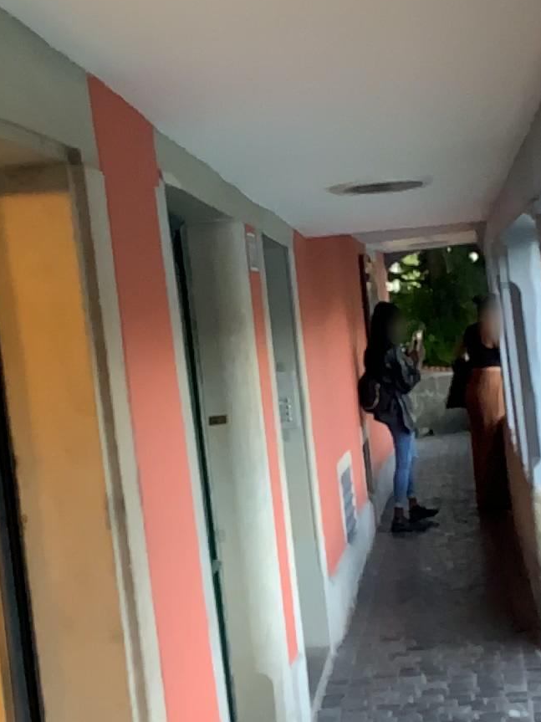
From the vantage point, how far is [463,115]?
357 centimetres

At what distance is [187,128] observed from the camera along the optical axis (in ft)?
11.5

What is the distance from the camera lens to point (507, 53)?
289cm

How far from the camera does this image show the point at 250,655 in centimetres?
451

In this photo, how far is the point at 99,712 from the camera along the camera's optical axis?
2.66 metres

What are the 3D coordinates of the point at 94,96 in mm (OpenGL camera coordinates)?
(-364, 543, -2771)

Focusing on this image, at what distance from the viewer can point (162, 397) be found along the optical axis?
3.05m

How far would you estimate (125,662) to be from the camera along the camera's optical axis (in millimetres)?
2680

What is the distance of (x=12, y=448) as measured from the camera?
8.64 feet

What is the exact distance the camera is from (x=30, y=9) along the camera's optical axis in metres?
2.23
